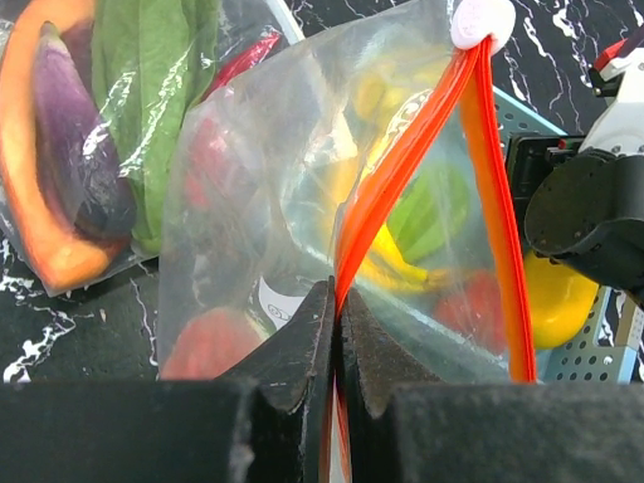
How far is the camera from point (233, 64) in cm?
38.2

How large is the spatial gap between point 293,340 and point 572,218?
0.200m

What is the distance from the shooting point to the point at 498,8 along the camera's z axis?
12.2 centimetres

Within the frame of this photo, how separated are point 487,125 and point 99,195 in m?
0.269

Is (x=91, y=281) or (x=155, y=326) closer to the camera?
(x=91, y=281)

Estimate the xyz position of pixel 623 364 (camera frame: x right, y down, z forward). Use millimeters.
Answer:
(227, 92, 360)

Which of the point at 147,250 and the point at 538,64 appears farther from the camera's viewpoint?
the point at 538,64

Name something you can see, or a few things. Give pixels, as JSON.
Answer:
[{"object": "zipper", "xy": [396, 179]}, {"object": "bag", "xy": [266, 216]}]

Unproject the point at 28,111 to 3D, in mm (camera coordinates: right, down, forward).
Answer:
(-199, -88, 337)

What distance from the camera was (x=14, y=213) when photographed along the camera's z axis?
12.97 inches

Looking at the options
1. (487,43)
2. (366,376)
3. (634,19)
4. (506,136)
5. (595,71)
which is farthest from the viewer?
(634,19)

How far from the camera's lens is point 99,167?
32.7 cm

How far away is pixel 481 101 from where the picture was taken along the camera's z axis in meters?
0.133

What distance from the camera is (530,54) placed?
0.537 m

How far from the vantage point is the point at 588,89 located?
1.787ft

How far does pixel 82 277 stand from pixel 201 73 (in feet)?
0.552

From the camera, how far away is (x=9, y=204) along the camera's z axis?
33.2 centimetres

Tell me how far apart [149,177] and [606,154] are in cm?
28.3
